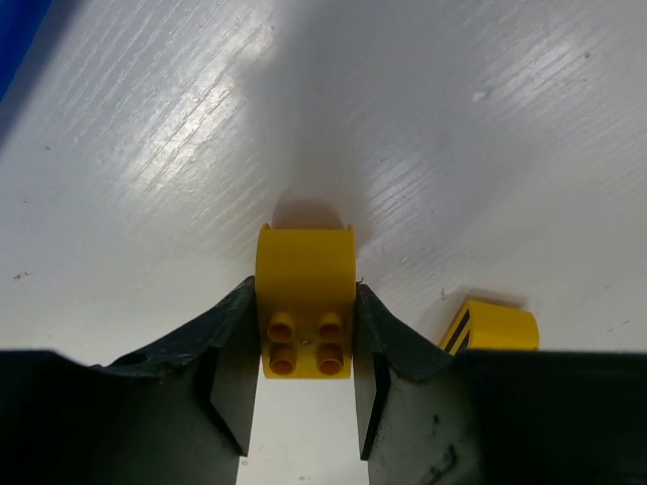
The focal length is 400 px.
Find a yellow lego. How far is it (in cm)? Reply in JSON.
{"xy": [304, 285], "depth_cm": 13.1}
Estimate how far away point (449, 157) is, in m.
0.140
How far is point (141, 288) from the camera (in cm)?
16.6
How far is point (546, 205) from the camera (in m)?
0.151
